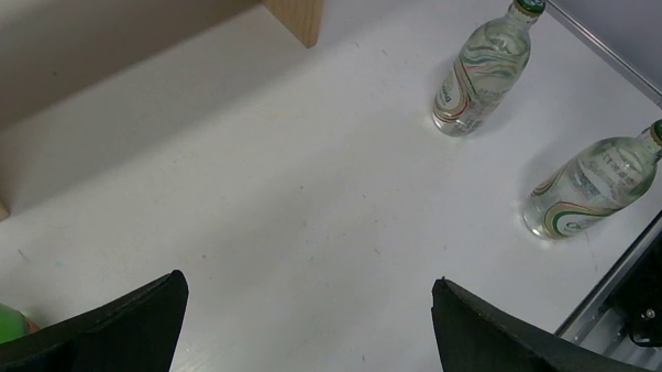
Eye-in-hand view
Q1. I need to line up with the green bottle at <0, 325>. How far sideways?
a) right: 225 mm b) left: 225 mm
A1. b) left: 225 mm

Q2. What distance along the pointing axis separates the jaws from the green bottle at <0, 325>?
a) 58 mm b) 15 mm c) 30 mm
A2. a) 58 mm

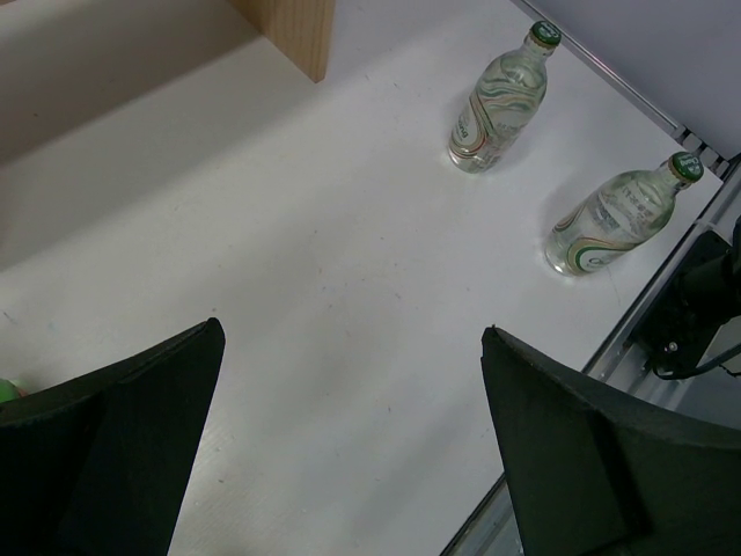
Q3. I need to line up with the green bottle at <631, 207>. How far sideways?
a) left: 227 mm b) right: 227 mm
A3. b) right: 227 mm

Q4. What distance along the pointing axis separates the jaws from the green bottle at <631, 207>?
a) 101 mm b) 214 mm c) 48 mm d) 453 mm
A4. b) 214 mm

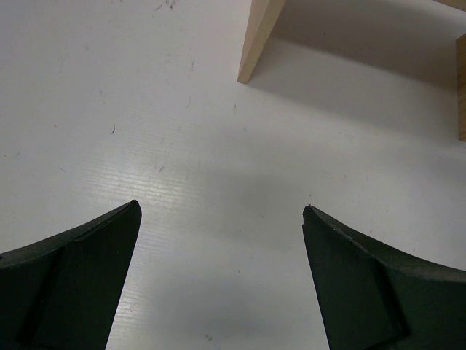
Q5. I need to line up with the wooden shelf leg at <264, 14>. How far sideways?
a) left: 36 mm b) right: 36 mm
A5. b) right: 36 mm

Q6. What distance along the pointing axis separates the jaws from the wooden shelf leg at <264, 14>?
a) 77 mm b) 229 mm c) 159 mm d) 111 mm
A6. b) 229 mm

